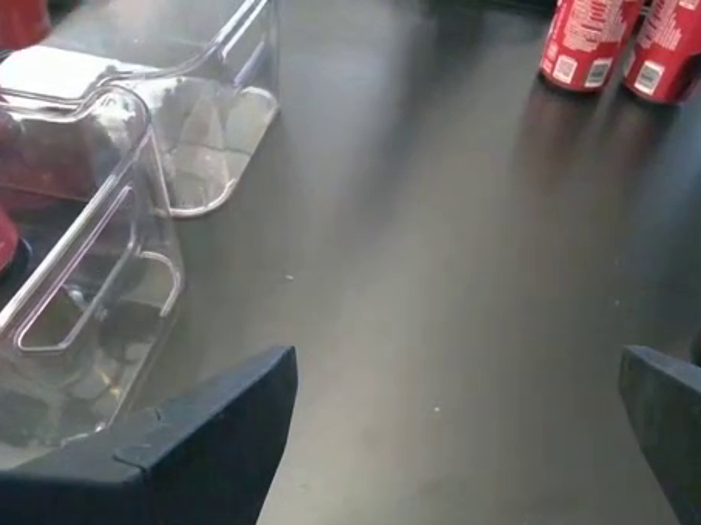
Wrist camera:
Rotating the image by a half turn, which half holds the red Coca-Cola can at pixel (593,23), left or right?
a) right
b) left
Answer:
b
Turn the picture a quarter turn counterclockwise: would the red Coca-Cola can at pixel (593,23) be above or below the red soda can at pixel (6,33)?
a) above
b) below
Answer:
a
